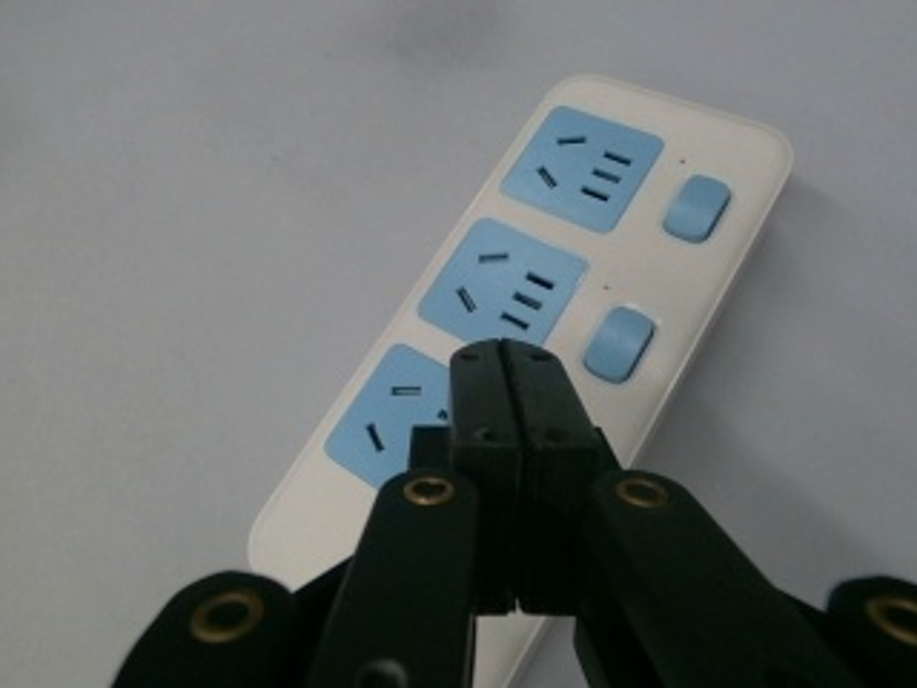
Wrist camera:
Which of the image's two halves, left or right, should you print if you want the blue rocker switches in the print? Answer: Right
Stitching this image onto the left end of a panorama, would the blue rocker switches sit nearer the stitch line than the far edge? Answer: Yes
